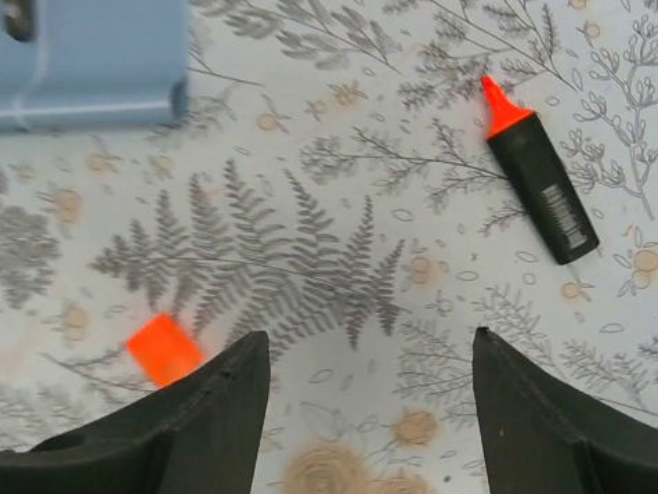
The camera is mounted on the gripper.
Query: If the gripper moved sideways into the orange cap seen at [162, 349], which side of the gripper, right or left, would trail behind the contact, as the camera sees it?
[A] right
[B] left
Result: A
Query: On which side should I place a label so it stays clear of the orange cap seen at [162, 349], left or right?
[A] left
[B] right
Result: B
